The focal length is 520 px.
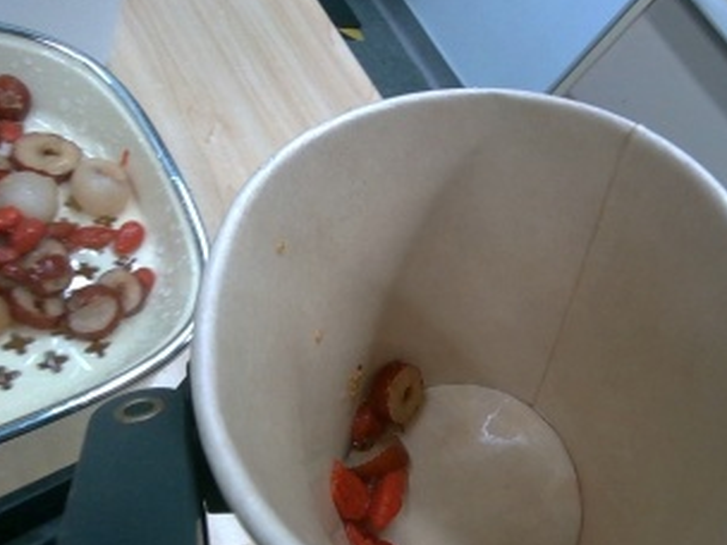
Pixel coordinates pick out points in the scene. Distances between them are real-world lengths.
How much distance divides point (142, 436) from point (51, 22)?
289 mm

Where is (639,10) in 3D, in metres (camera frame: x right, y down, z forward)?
(0.656, -0.623, 1.167)

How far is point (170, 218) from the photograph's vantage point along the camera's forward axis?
19.1 cm

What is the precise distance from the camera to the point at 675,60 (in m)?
1.137

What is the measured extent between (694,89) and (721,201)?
1.331 metres

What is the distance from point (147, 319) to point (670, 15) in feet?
4.483

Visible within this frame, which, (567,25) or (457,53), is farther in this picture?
(457,53)

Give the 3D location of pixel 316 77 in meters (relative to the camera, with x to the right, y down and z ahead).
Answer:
(-0.040, -0.173, 0.466)

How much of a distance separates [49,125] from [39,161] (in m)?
0.023

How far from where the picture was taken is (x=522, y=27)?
55.43 inches

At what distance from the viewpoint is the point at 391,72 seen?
5.215 ft

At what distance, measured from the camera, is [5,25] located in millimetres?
190

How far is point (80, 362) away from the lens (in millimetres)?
171

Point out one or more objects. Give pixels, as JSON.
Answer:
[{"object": "paper cup", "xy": [508, 333]}]

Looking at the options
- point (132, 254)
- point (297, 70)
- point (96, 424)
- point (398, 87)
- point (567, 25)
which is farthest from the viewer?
point (398, 87)

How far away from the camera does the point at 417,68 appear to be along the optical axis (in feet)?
5.488

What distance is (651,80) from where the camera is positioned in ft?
3.909

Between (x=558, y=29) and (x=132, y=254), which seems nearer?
(x=132, y=254)
